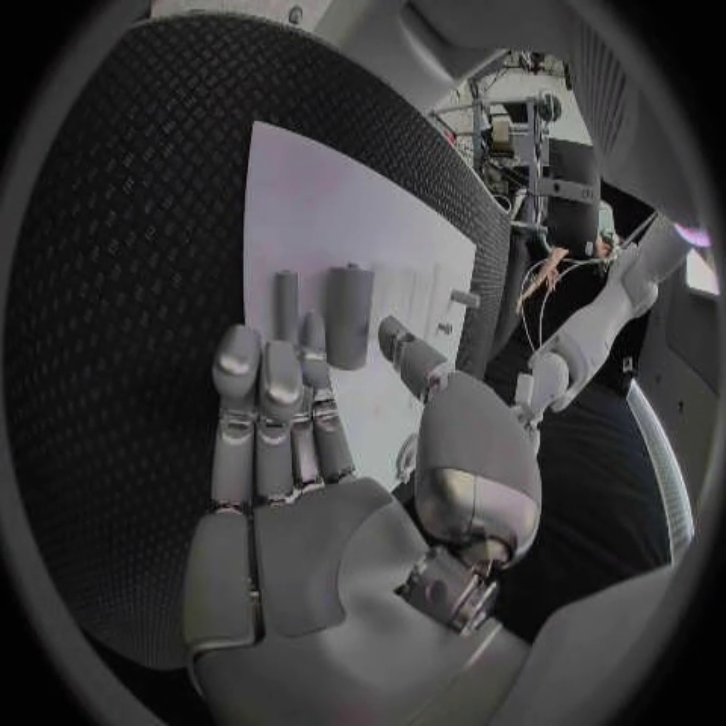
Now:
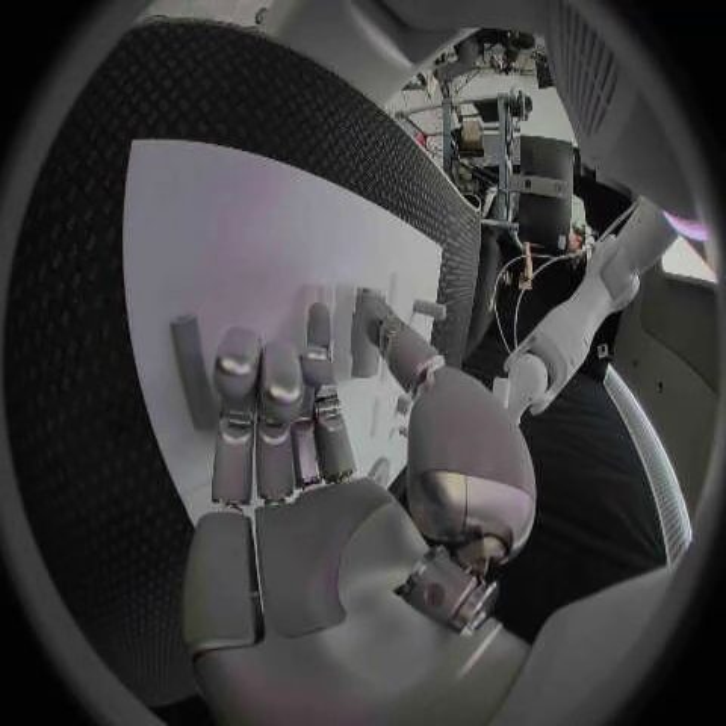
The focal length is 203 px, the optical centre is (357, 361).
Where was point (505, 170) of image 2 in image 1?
[535, 172]
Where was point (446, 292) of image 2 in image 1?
[478, 287]
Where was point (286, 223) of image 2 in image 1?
[359, 210]
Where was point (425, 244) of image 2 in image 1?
[461, 240]
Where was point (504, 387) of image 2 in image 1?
[527, 384]
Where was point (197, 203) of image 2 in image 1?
[295, 183]
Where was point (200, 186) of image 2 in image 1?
[297, 171]
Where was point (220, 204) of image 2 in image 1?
[312, 188]
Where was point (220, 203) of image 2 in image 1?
[312, 187]
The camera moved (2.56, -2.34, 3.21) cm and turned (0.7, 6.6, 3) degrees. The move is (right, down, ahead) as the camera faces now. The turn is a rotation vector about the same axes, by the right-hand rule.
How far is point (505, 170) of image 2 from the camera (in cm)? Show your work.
Match in image 1: (535, 172)
Lens distortion: too large to triangulate
Depth by eye ≈ 71.1 cm
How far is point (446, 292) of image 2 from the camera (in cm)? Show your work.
Match in image 1: (478, 287)
Lens distortion: too large to triangulate
Depth by eye ≈ 38.2 cm
